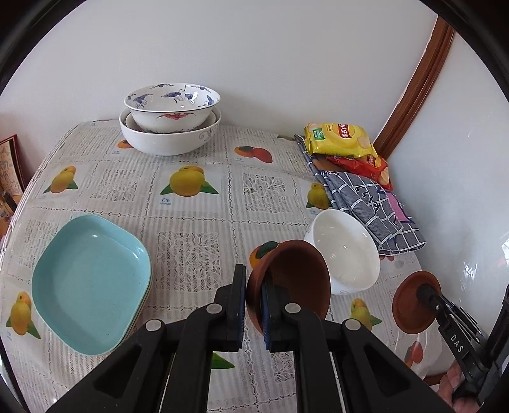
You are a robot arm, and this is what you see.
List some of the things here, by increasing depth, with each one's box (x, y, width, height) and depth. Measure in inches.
- white bowl: [119, 107, 102, 49], 10.6 in
- white bowl: [304, 209, 76, 85], 10.8 in
- blue plaid cloth: [295, 135, 131, 121], 13.5 in
- white bowl: [124, 83, 96, 50], 13.6 in
- yellow chip bag: [304, 123, 74, 35], 16.1 in
- red snack bag: [326, 154, 67, 37], 17.0 in

